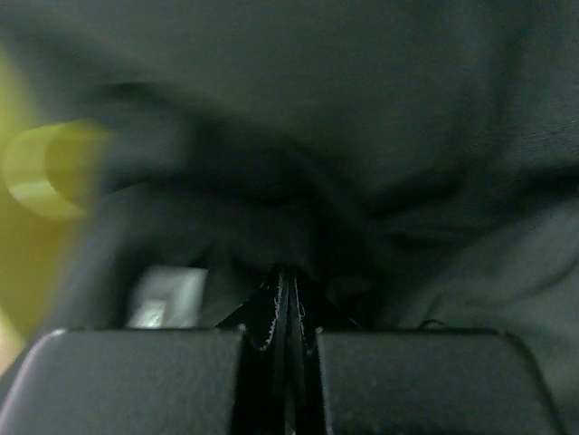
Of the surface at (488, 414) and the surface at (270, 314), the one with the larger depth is the surface at (270, 314).
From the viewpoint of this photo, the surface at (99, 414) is 1.2 in away.
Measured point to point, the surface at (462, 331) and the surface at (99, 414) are 1.3 in apart.
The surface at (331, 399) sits 1.2 in from the camera.
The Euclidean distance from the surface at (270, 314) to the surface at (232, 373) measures 2.2 in.
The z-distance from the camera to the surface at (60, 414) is 1.2 in.
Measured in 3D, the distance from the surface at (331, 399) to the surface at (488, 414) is 0.5 in.
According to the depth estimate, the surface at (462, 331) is 1.4 in from the camera.
